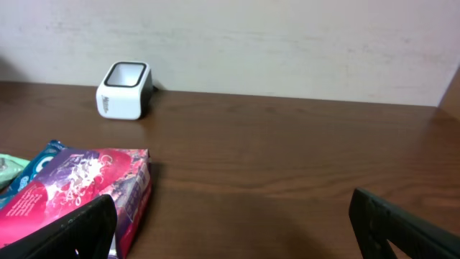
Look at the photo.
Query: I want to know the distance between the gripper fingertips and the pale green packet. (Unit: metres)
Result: About 0.367 metres straight-line.
